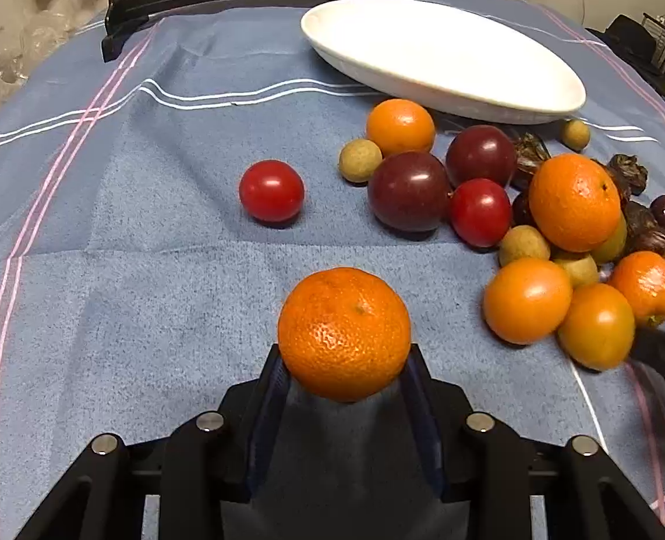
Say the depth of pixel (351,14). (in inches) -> The depth is 11.7 in.
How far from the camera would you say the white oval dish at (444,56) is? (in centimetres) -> That's 28.3 cm.
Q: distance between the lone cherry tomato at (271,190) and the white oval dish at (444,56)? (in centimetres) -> roughly 25.0 cm
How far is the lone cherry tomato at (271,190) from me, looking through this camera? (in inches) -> About 6.0 in.
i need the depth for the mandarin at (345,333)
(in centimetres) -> Looks like 9.7 cm.
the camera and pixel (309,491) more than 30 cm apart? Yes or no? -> no
